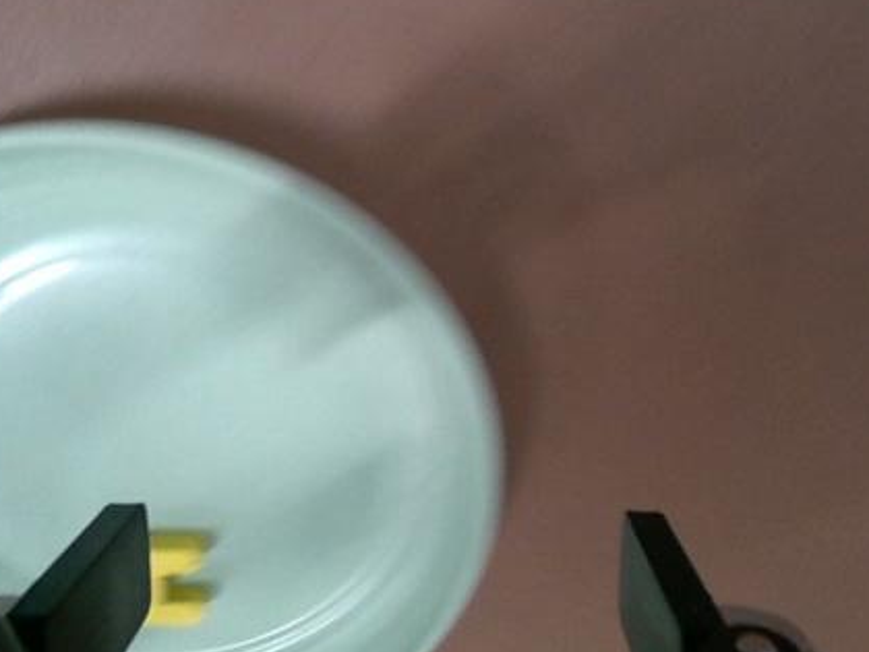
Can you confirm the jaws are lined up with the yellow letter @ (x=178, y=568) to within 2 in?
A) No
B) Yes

A

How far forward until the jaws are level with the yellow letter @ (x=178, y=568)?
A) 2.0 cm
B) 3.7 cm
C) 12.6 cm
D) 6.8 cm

D

